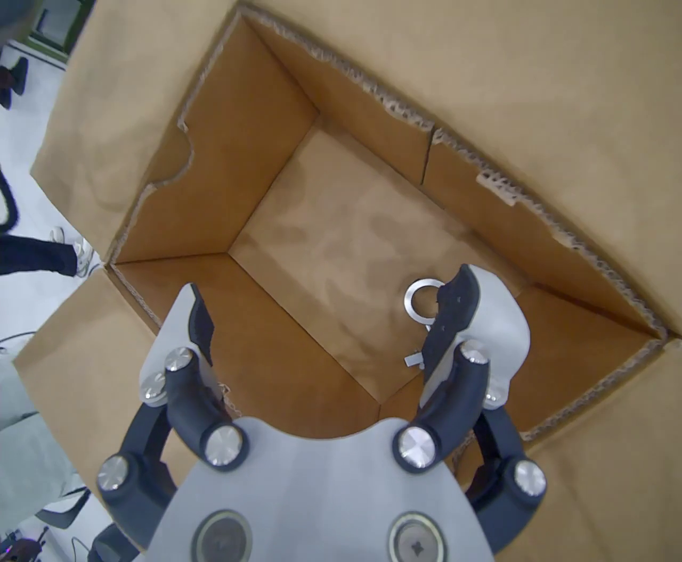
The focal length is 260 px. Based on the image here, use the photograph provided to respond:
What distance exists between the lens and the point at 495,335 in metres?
0.077

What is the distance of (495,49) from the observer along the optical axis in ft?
0.308

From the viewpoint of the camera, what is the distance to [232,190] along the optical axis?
26.9 cm

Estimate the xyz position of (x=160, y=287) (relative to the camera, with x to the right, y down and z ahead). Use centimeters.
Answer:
(-16.2, 1.6, 23.5)

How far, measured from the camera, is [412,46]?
0.108 metres

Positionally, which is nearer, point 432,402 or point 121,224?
point 432,402

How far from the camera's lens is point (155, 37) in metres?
0.157

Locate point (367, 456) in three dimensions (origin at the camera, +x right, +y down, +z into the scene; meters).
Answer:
(0.008, 0.042, 0.056)

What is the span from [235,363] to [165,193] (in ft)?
0.520

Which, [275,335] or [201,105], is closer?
[201,105]

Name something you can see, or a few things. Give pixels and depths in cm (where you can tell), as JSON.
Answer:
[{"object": "flat metal ring", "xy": [415, 299]}, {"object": "box floor", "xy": [342, 240], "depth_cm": 30.1}]

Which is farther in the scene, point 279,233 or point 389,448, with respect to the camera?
point 279,233

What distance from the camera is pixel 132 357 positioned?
196 millimetres

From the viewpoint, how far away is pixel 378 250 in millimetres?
289

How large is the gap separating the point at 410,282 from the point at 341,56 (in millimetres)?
217

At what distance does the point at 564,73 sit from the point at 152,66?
0.779 ft

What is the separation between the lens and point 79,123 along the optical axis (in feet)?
0.608

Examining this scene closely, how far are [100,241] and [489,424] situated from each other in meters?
0.293
